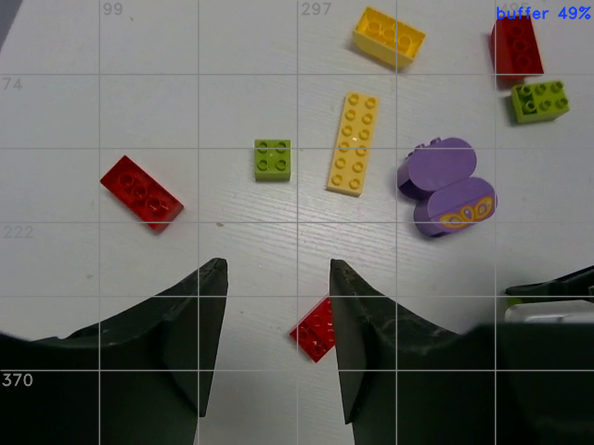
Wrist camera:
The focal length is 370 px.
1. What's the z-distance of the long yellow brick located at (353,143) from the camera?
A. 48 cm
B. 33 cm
B
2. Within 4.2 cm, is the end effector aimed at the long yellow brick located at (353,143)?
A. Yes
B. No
B
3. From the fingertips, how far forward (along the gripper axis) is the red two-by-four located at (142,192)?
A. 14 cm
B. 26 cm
A
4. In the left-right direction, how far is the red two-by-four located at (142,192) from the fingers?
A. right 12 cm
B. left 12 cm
B
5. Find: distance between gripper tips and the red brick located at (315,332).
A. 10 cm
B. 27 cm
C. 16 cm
C
